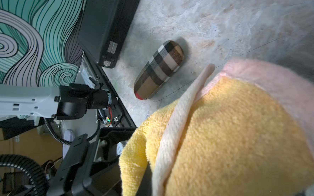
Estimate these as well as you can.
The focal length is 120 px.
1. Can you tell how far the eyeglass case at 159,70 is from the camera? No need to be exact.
Roughly 0.27 meters
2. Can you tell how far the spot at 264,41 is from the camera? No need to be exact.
Roughly 0.19 meters
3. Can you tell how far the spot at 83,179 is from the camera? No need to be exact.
Roughly 0.12 meters
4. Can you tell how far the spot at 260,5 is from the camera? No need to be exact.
Roughly 0.19 meters
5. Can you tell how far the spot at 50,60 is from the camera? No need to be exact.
Roughly 0.57 meters
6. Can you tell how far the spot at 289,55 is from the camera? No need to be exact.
Roughly 0.17 meters
